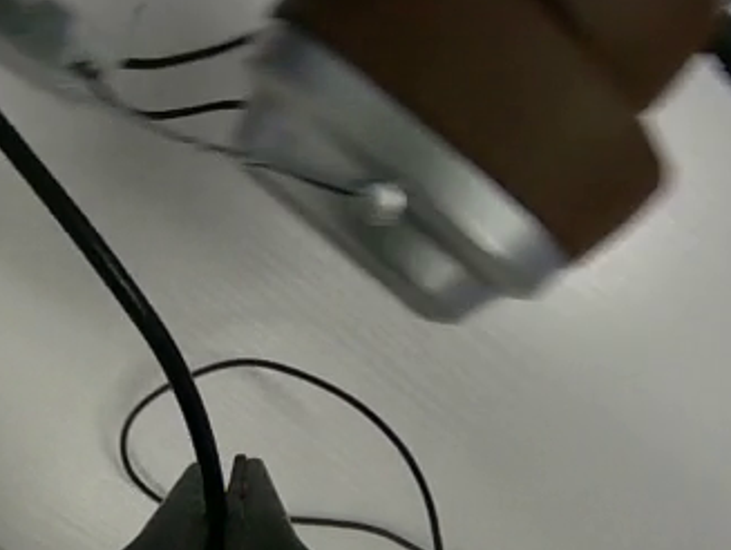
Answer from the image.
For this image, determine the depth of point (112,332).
0.314 m.
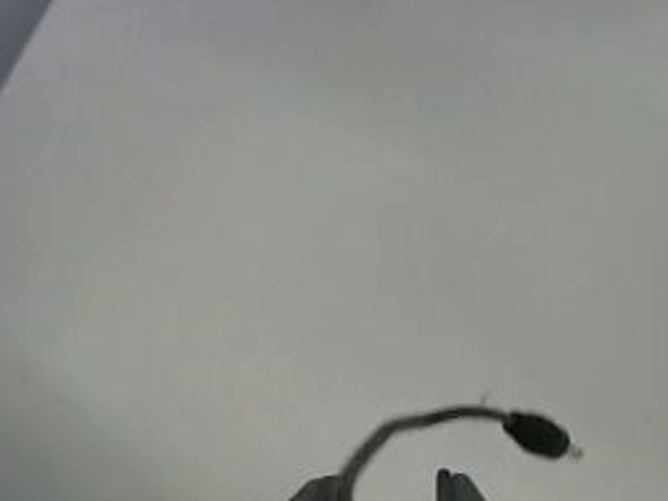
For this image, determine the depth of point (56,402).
0.507 m.
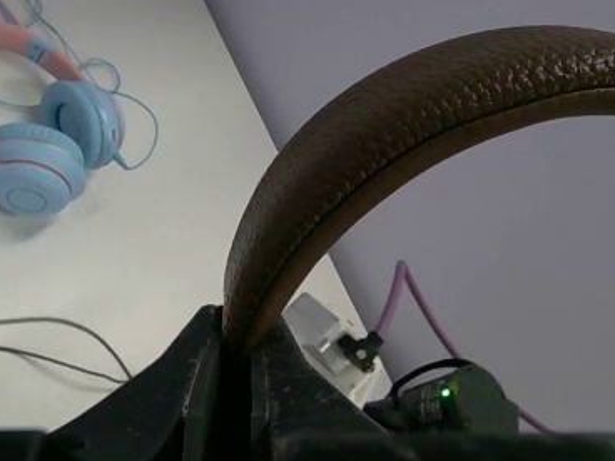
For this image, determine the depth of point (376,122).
0.107 m.
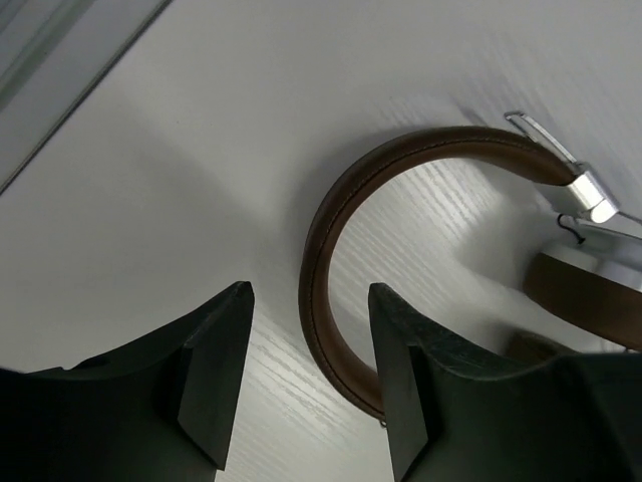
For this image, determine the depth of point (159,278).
0.193 m.
